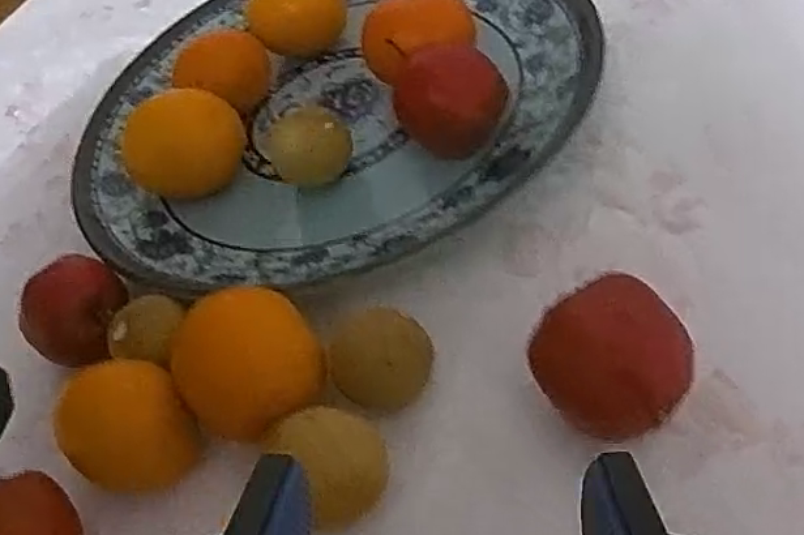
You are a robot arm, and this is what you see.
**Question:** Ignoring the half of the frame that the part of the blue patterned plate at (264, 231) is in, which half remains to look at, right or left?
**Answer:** Right

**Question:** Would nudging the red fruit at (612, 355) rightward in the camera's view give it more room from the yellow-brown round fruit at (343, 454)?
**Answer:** Yes

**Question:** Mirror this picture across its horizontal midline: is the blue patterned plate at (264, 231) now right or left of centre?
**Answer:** Left

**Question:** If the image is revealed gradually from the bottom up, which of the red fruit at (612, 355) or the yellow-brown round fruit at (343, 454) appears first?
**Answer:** The yellow-brown round fruit

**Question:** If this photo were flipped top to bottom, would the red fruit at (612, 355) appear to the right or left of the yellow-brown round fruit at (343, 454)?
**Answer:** Right

